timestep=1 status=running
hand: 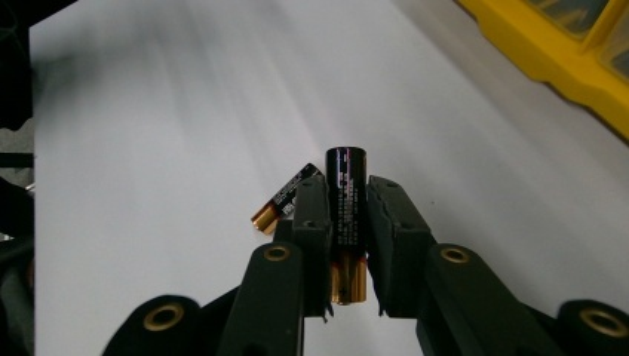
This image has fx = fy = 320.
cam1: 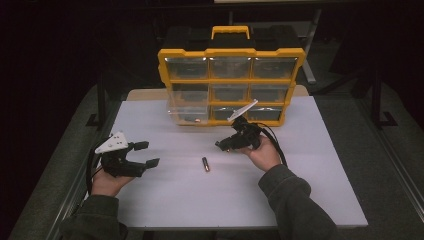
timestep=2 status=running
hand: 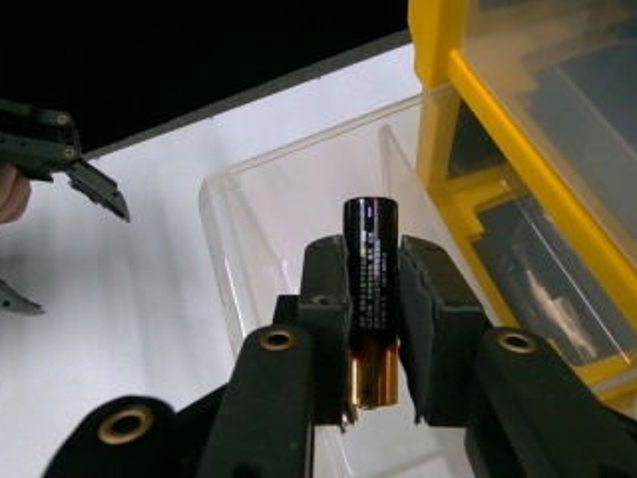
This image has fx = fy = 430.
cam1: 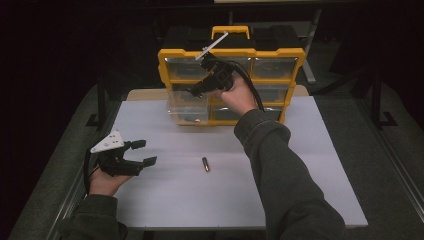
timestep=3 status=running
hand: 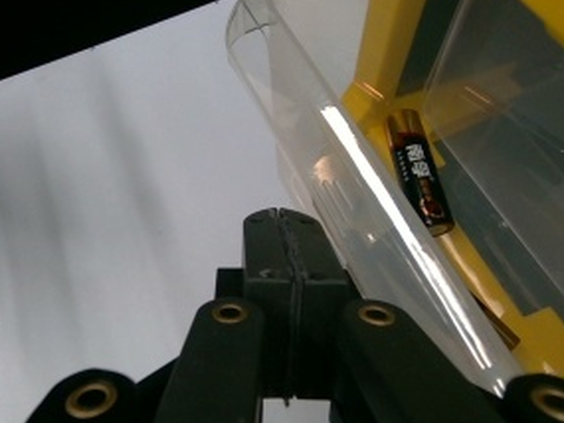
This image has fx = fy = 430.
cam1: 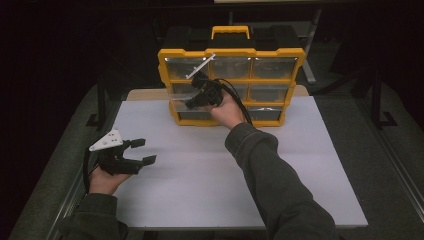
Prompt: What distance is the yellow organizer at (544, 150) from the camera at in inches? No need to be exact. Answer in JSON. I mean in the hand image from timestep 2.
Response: {"estimate_in": 5}

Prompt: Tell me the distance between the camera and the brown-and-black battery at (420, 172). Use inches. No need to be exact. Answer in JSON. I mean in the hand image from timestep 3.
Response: {"estimate_in": 7}

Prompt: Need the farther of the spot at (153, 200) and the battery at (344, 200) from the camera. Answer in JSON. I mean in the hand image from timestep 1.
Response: {"estimate": "spot at (153, 200)"}

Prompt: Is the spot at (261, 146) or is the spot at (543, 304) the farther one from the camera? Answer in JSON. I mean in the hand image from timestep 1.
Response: {"estimate": "spot at (261, 146)"}

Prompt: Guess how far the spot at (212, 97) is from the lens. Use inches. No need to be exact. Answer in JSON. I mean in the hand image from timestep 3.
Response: {"estimate_in": 14}

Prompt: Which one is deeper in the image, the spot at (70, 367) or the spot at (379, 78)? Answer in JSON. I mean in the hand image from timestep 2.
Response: {"estimate": "spot at (379, 78)"}

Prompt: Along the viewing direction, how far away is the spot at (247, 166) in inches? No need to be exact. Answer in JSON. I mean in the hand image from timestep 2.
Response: {"estimate_in": 7}

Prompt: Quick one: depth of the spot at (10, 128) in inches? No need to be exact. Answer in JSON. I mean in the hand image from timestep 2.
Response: {"estimate_in": 10}

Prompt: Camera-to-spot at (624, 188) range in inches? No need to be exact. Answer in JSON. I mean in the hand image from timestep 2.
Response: {"estimate_in": 4}

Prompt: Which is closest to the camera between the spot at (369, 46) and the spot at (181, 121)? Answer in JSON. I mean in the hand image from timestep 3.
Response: {"estimate": "spot at (369, 46)"}

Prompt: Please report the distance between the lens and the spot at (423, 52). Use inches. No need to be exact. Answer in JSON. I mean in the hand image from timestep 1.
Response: {"estimate_in": 9}

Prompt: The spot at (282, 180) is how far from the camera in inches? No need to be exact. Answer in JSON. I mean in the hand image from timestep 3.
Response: {"estimate_in": 12}

